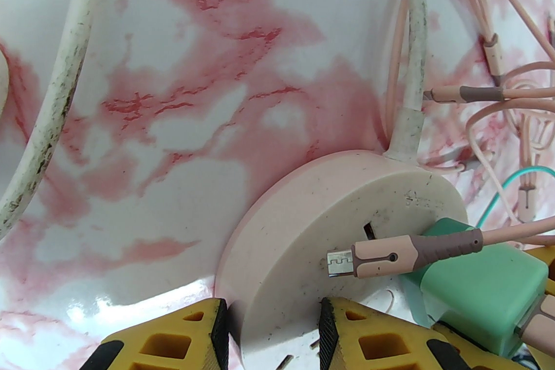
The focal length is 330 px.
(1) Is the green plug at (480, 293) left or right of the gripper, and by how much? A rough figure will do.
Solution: Best guess: 6 cm to the right.
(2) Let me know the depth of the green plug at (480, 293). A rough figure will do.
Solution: I'd say 6 cm.
